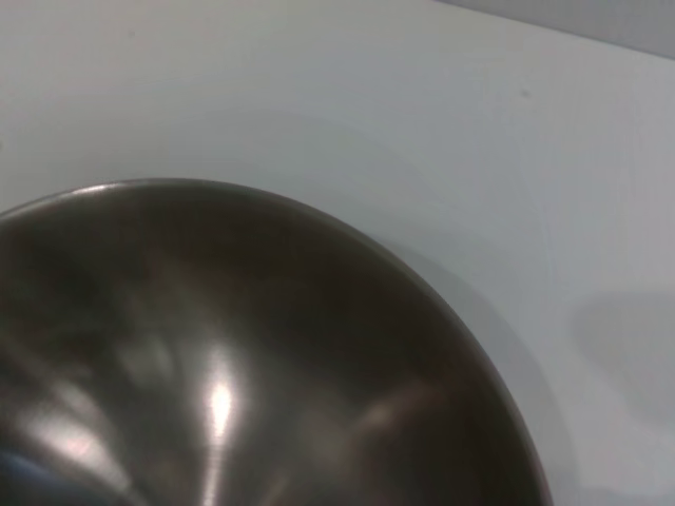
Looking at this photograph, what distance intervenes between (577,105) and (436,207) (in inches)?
3.45

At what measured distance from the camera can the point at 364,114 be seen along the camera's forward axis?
31.4 cm

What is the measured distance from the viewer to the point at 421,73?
0.322 metres

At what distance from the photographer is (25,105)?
0.328 meters

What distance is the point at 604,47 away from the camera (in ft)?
1.054

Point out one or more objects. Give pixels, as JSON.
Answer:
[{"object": "reflecting inner wall", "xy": [233, 369]}]

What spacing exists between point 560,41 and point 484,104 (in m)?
0.055

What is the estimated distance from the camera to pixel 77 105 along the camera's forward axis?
0.326 metres

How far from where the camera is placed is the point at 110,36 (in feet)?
1.132

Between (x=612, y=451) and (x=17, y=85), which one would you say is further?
(x=17, y=85)

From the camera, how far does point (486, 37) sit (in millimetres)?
329

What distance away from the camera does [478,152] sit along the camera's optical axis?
30.1cm

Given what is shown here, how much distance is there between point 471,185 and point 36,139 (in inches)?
8.41

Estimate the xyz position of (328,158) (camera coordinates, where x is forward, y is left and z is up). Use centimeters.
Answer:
(30.4, 0.8, 4.6)

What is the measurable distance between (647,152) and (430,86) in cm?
10.5

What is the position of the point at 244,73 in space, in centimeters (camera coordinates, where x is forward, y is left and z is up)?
(32.9, 5.2, 9.3)

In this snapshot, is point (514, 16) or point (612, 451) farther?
point (514, 16)
